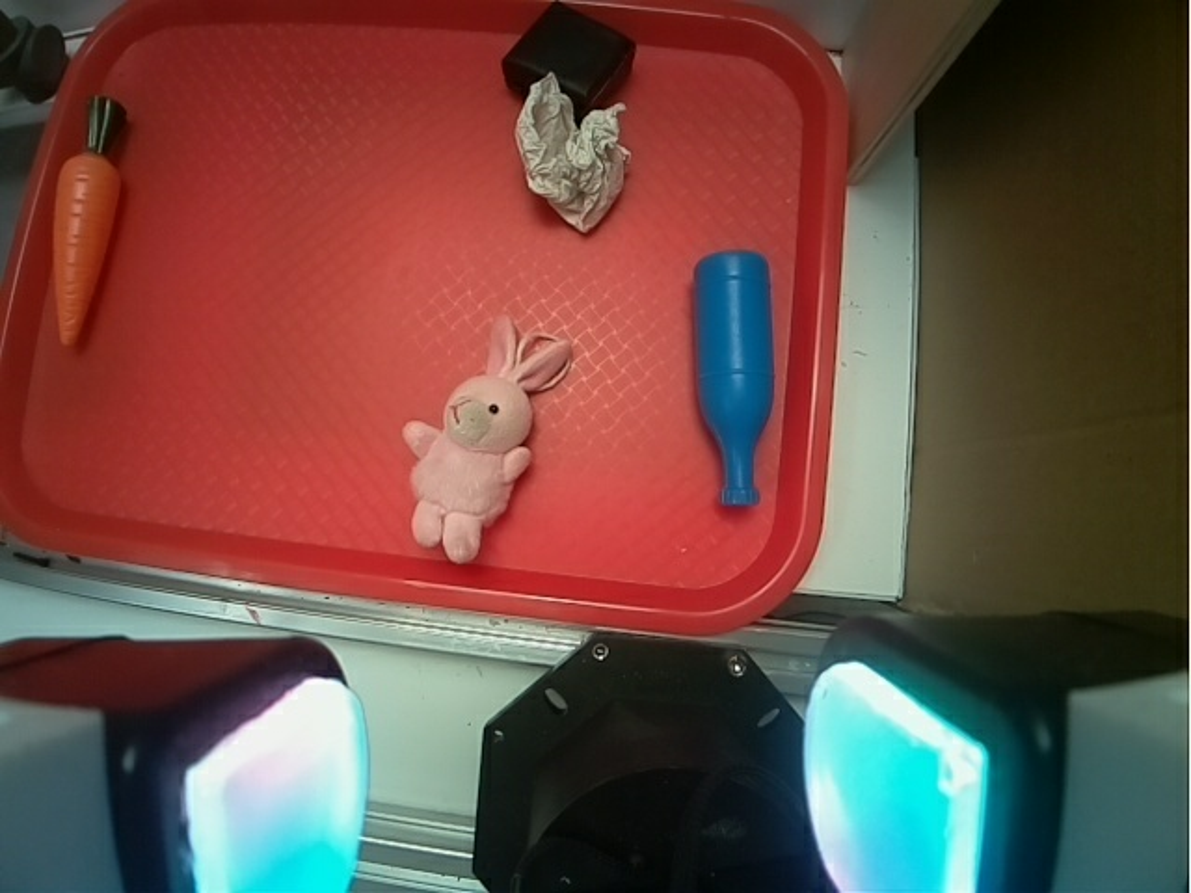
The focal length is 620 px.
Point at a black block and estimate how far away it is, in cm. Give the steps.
Position in the image: (568, 53)
Edges: (521, 37), (615, 90)
Span in the image = sqrt((615 - 521)**2 + (90 - 37)**2) = 108 px
True span ~ 5.0 cm
Depth = focal length * true span / span in the image = 620 * 5.0 / 108 = 28.7 cm
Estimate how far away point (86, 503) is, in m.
0.286
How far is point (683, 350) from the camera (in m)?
0.285
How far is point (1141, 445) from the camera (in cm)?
15.5
